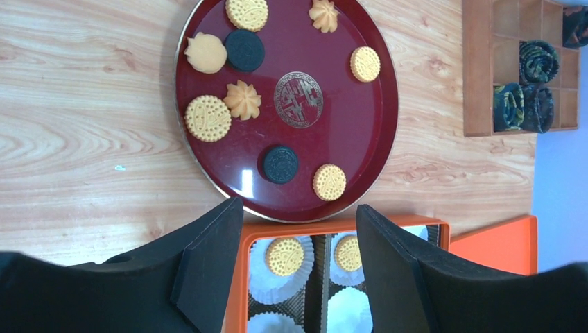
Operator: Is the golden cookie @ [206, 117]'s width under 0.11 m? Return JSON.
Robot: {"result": true}
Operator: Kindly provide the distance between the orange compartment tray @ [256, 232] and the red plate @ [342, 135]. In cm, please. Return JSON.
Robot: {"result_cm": 18.1}
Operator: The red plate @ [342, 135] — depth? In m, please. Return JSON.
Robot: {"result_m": 0.412}
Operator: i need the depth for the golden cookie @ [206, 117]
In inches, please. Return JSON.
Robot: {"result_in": 12.4}
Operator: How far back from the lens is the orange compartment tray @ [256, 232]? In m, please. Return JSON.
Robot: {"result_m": 0.315}
